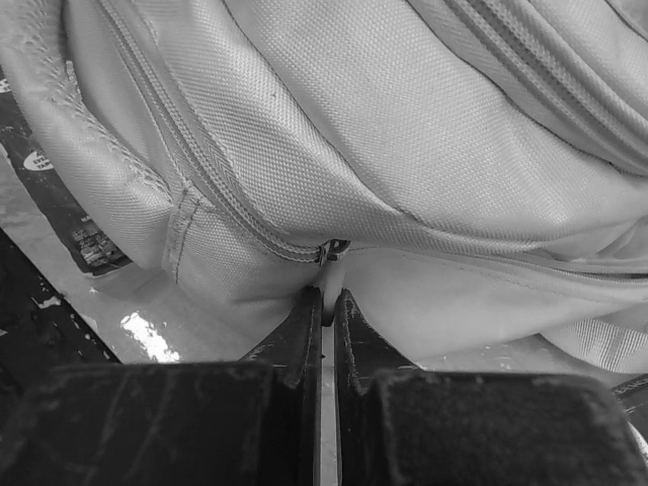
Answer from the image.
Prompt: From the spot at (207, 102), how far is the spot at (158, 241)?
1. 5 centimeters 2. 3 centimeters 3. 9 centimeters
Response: 1.

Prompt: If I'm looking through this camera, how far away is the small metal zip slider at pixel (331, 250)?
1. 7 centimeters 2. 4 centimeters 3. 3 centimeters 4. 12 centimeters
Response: 4.

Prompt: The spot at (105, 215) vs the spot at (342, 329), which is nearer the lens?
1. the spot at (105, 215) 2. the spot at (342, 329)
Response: 2.

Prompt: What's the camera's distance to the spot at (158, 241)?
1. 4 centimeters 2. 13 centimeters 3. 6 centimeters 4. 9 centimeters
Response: 2.

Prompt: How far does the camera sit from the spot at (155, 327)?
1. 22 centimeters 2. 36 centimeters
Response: 1.

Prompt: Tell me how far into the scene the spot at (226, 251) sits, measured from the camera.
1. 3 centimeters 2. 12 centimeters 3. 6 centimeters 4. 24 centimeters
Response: 2.

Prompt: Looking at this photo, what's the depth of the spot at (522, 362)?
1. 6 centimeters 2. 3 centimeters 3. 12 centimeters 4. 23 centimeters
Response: 4.

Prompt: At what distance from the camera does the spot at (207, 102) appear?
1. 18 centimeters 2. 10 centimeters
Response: 2.

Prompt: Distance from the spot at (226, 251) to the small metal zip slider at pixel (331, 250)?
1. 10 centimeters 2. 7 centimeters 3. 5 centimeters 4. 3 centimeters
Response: 4.

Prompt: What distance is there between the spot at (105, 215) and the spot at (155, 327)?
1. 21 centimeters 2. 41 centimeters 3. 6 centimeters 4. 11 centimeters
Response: 4.

